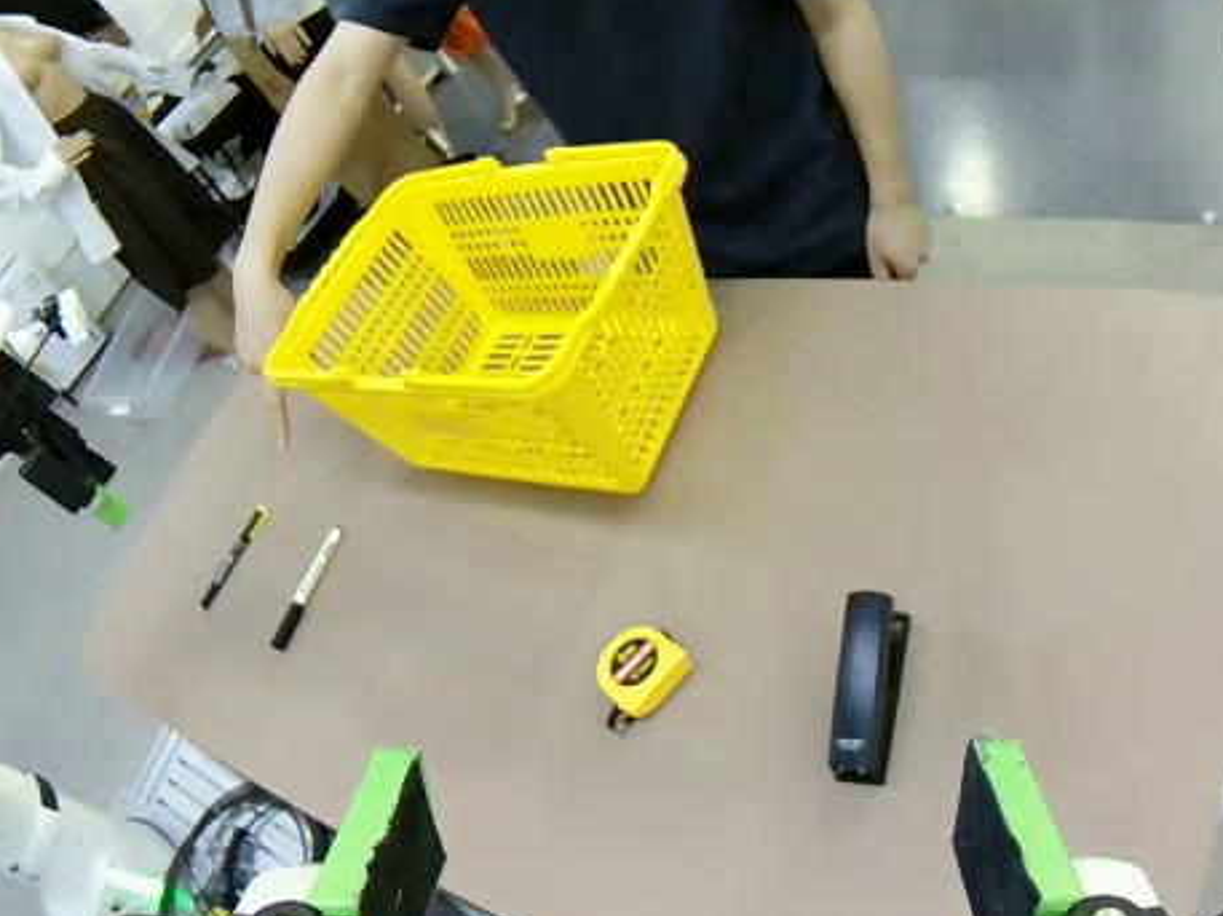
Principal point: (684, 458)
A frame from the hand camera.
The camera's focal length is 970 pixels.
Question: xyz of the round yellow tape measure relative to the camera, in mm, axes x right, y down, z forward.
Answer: (-28, 141, 677)

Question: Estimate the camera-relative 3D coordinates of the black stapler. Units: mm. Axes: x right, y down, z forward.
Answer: (119, 104, 587)

